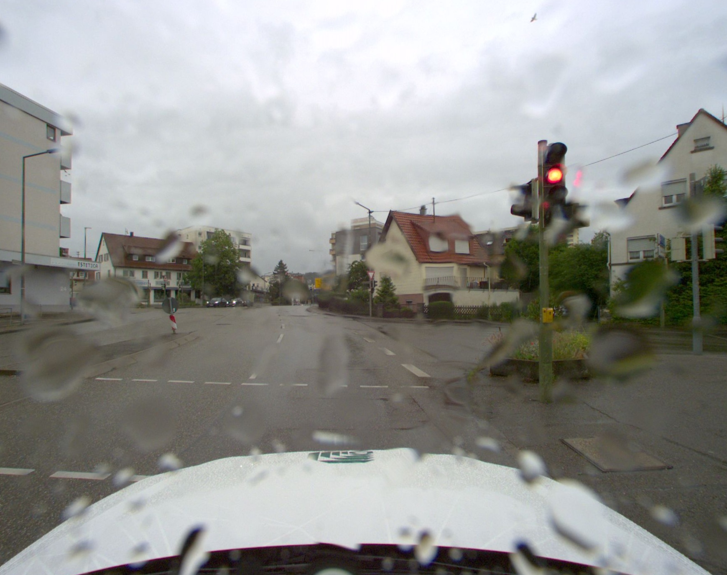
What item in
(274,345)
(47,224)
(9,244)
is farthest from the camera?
(47,224)

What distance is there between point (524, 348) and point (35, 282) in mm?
33504

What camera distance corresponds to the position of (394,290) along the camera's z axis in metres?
32.8

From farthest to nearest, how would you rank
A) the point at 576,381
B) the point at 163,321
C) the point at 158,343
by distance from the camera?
the point at 163,321 > the point at 158,343 > the point at 576,381

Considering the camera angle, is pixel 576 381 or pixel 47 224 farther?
pixel 47 224

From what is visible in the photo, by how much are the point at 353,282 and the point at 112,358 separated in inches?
1347

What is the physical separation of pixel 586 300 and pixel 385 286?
15.0m

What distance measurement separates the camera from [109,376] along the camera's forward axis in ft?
24.1

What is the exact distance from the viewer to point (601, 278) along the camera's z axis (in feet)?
94.4

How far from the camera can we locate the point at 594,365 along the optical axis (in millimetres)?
7793

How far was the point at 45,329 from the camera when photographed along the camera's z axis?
17.5 metres

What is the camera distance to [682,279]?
20936 mm

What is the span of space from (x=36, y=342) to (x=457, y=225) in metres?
34.0

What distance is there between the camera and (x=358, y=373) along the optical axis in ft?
26.7

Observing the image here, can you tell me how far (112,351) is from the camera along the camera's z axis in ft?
31.4

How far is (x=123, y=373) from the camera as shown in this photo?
7.68 m

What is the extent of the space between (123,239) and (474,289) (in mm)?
66401

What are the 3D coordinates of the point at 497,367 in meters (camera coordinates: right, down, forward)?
(2.36, 1.41, 7.42)

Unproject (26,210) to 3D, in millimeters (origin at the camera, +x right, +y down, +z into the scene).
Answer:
(-24045, -5393, 27332)

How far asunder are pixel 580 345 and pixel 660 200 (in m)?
20.7

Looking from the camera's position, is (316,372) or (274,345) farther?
(274,345)

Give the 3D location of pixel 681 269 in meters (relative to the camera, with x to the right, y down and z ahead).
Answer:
(15.17, -0.83, 20.68)

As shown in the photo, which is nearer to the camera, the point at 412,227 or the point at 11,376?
the point at 11,376
